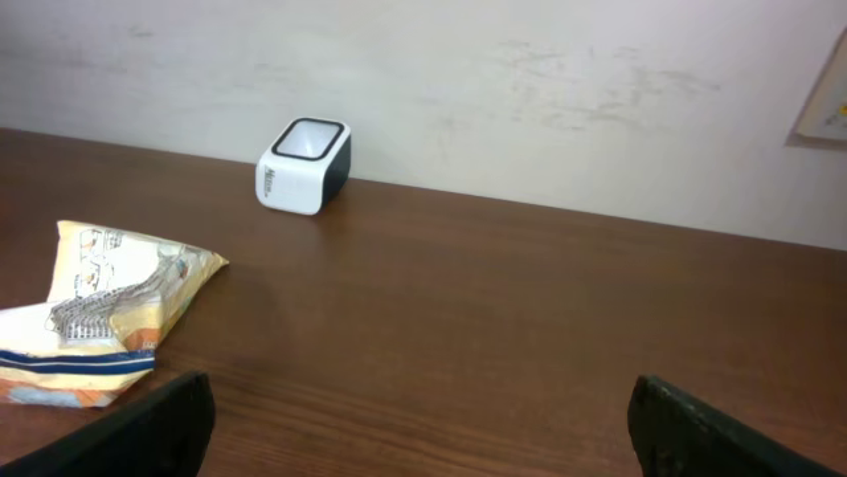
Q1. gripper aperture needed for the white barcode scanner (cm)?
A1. 11.9

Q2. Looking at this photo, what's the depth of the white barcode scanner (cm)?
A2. 51.8

